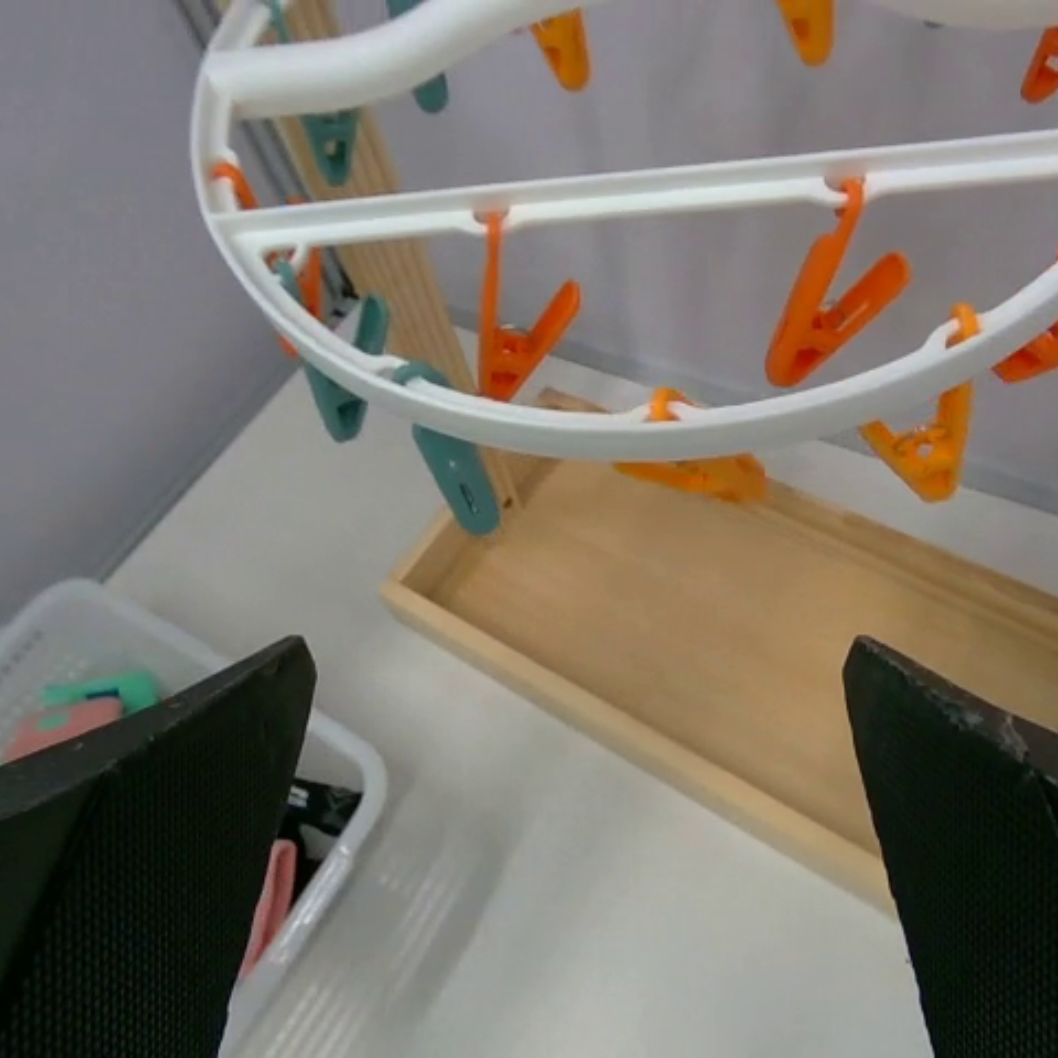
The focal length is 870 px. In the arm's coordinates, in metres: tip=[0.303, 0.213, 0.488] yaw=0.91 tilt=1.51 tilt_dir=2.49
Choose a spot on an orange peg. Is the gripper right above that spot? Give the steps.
Orange peg: at (810, 331)
Going straight down, the gripper lands at: (699, 1026)
Error right in the picture ≈ 0.065 m
Error up in the picture ≈ 0.147 m
Picture right, in the arm's axes = (cos(yaw), sin(yaw)) = (cos(0.91), sin(0.91)) = (0.614, 0.790)
Picture up, in the arm's axes = (-sin(yaw), cos(yaw)) = (-0.790, 0.614)
Move = error right × picture right + error up × picture up = 0.065 × (0.614, 0.790) + 0.147 × (-0.790, 0.614) = (-0.076, 0.142) m
Goal = tip + move = (0.303, 0.213) + (-0.076, 0.142) = (0.227, 0.355) m
Length of the move = √((-0.076)² + 0.142²) = 0.161 m
Lined up (within 0.02 m)? 0.161 ≥ 0.02, so no
